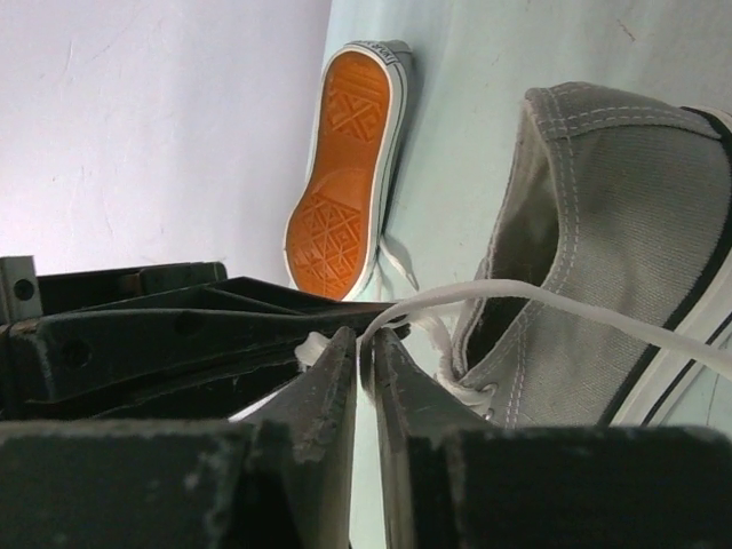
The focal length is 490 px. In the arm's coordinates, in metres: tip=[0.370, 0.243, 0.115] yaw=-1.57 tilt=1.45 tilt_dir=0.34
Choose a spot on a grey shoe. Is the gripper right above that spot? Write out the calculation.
Grey shoe: at (645, 223)
Where the gripper would land: (514, 344)
Error right in the image ~ 0.048 m
Error up in the image ~ 0.026 m
Image right, in the arm's axes = (cos(yaw), sin(yaw)) = (cos(-1.57), sin(-1.57)) = (0.001, -1.000)
Image up, in the arm's axes = (-sin(yaw), cos(yaw)) = (1.000, 0.001)
Move = error right * image right + error up * image up = 0.048 * (0.001, -1.000) + 0.026 * (1.000, 0.001) = (0.026, -0.048) m
Target = tip + move = (0.370, 0.243) + (0.026, -0.048) = (0.396, 0.195) m
Distance to move = sqrt(0.026**2 + (-0.048)**2) = 0.055 m
Lined up (within 0.02 m)? 0.055 >= 0.02, so no
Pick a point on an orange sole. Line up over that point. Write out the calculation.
Orange sole: at (332, 212)
Where the gripper would land: (514, 344)
Error right in the image ~ -0.227 m
Error up in the image ~ 0.154 m
Image right, in the arm's axes = (cos(yaw), sin(yaw)) = (cos(-1.57), sin(-1.57)) = (0.001, -1.000)
Image up, in the arm's axes = (-sin(yaw), cos(yaw)) = (1.000, 0.001)
Move = error right * image right + error up * image up = -0.227 * (0.001, -1.000) + 0.154 * (1.000, 0.001) = (0.154, 0.227) m
Target = tip + move = (0.370, 0.243) + (0.154, 0.227) = (0.524, 0.470) m
Distance to move = sqrt(0.154**2 + 0.227**2) = 0.274 m
Lined up before the move (within 0.02 m)? 0.274 >= 0.02, so no
